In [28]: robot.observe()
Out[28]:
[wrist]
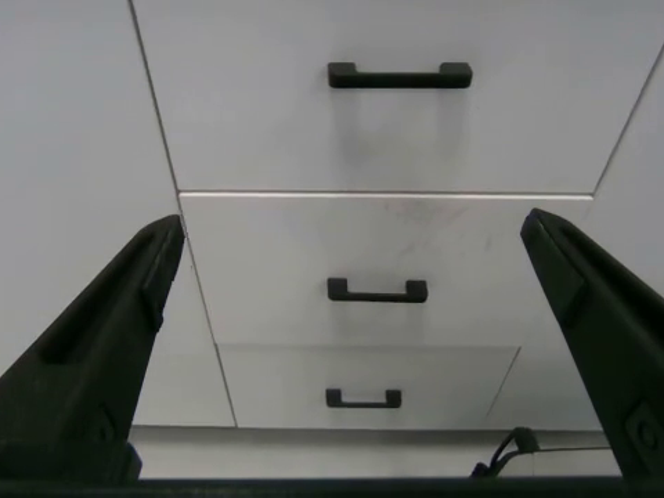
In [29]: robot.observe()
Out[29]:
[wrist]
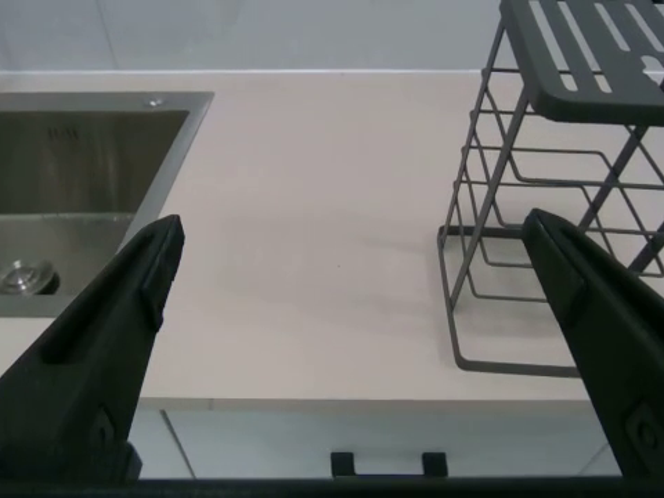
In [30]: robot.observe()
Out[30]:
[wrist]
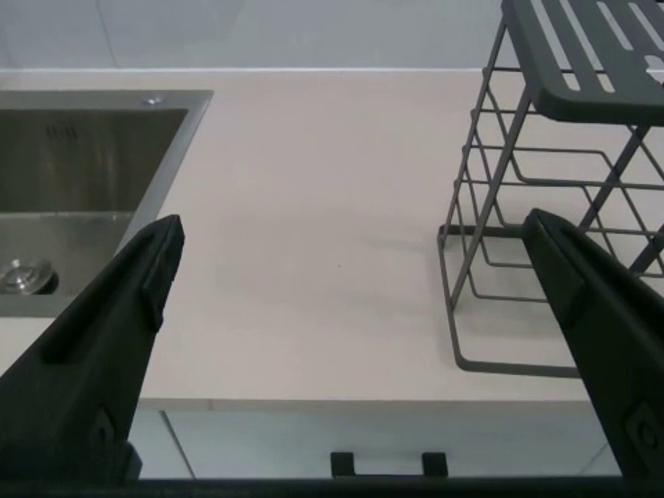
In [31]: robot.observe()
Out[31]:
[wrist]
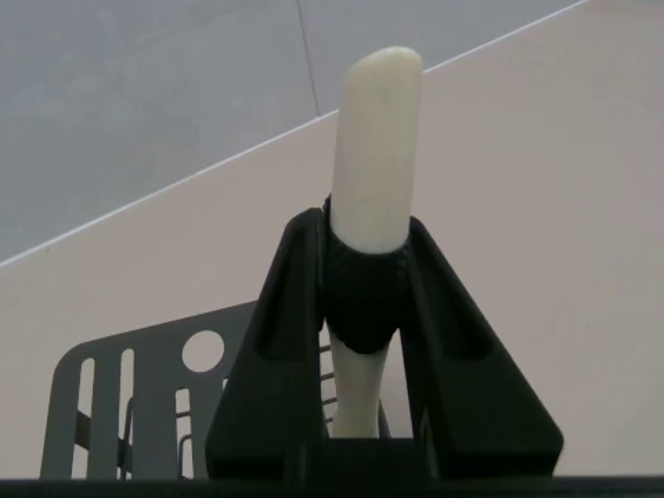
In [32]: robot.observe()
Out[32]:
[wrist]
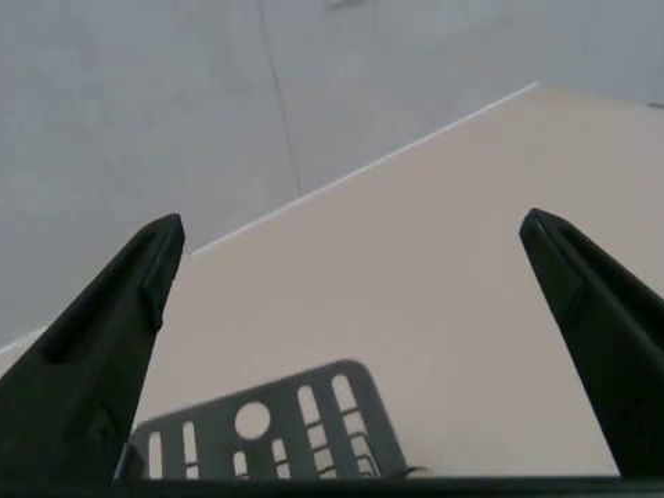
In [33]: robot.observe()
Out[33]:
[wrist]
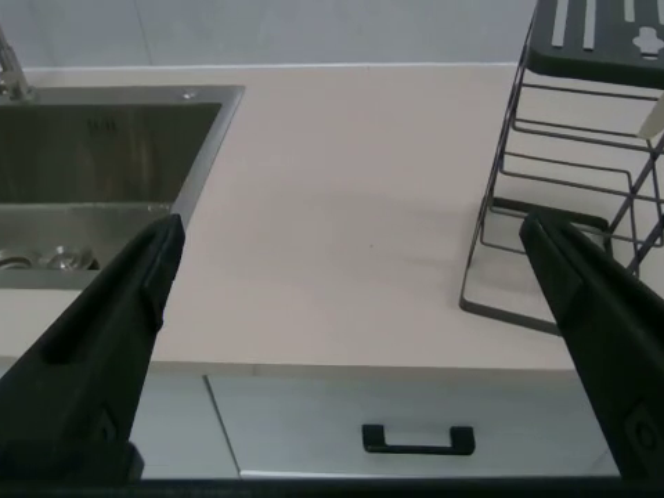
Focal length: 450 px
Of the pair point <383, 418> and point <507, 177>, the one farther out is point <507, 177>.
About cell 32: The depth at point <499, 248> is 488 mm.
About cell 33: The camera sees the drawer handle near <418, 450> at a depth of 421 mm.
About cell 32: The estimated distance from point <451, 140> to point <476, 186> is 119 mm.
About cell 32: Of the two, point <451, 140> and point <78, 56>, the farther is point <451, 140>.
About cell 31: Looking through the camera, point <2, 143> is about 487 mm away.
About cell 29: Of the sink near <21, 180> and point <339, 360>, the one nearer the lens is point <339, 360>.
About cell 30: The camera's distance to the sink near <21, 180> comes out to 667 mm.
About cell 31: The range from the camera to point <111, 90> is 506 mm.
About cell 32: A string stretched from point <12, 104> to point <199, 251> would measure 241 mm.
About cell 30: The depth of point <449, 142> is 567 mm.
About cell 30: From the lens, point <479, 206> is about 469 mm away.
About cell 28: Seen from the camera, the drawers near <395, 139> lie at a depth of 372 mm.
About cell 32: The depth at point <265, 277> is 500 mm.
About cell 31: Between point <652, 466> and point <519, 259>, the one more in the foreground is point <652, 466>.
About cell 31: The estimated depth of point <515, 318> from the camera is 420 mm.
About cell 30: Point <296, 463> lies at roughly 400 mm from the camera.
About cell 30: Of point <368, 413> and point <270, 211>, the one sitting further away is point <270, 211>.
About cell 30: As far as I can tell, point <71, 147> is 642 mm from the camera.
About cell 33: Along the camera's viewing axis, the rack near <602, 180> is 507 mm out.
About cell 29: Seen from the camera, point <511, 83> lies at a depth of 710 mm.
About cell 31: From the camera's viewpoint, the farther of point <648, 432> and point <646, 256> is point <646, 256>.
